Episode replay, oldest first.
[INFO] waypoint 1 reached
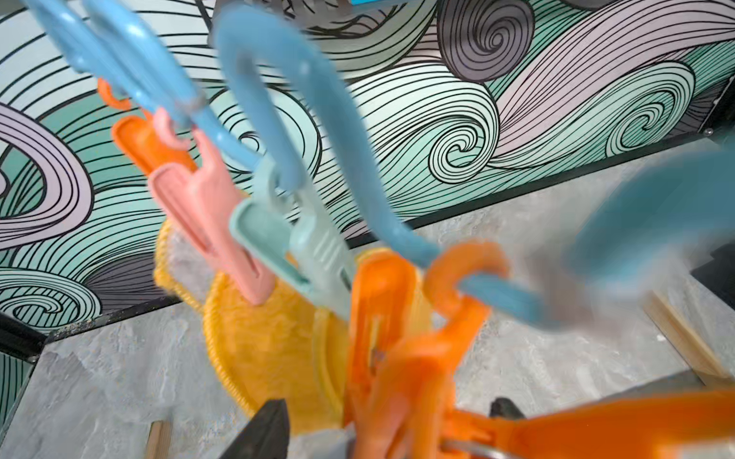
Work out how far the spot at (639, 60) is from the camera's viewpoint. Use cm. Roughly 45.3 centimeters
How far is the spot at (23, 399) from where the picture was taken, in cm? Roughly 45.5 centimeters
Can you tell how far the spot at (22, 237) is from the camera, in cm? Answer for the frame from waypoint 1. Roughly 42.5 centimeters
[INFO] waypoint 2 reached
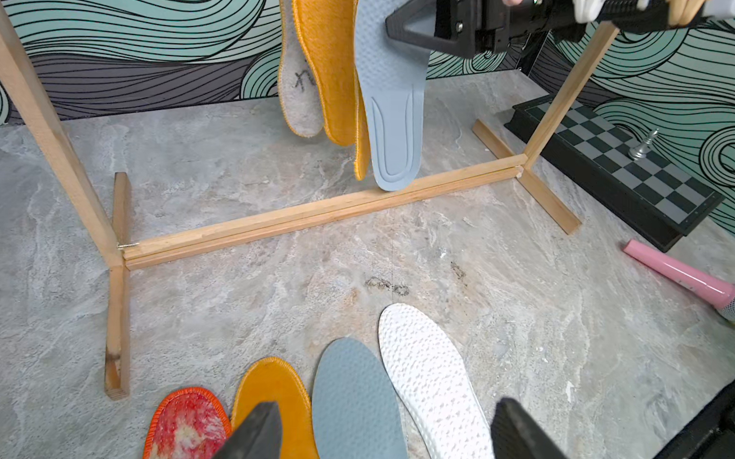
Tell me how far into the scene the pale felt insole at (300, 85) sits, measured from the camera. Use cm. Roughly 39.2 centimeters
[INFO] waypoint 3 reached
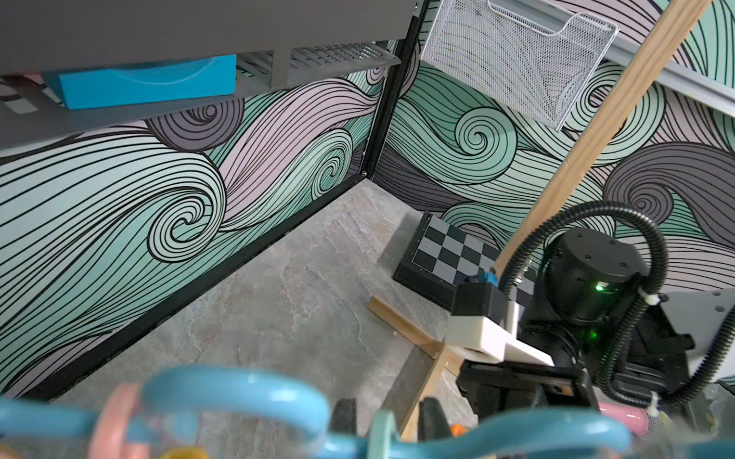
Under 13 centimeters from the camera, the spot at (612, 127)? No
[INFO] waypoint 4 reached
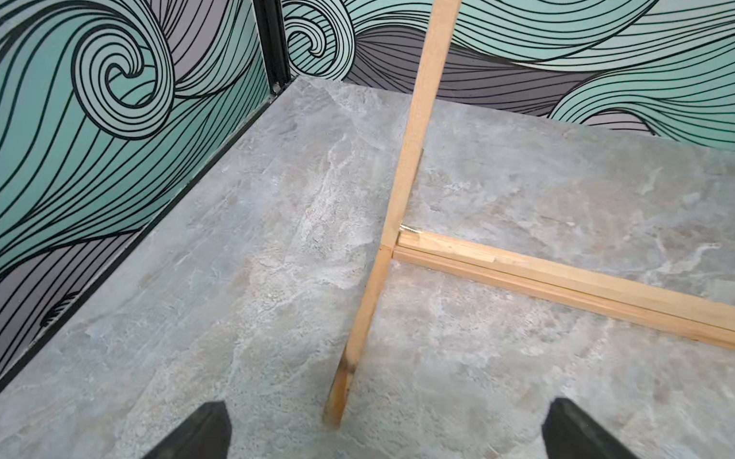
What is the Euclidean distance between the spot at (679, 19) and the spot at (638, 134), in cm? Roughly 14.7 centimeters
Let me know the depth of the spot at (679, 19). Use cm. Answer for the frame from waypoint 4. Roughly 38.7 centimeters
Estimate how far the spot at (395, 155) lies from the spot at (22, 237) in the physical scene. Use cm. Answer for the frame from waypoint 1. Roughly 48.4 centimeters
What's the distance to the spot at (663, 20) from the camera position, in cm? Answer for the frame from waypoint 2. Roughly 24.6 centimeters
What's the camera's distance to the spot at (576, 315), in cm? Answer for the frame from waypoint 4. Roughly 25.6 centimeters
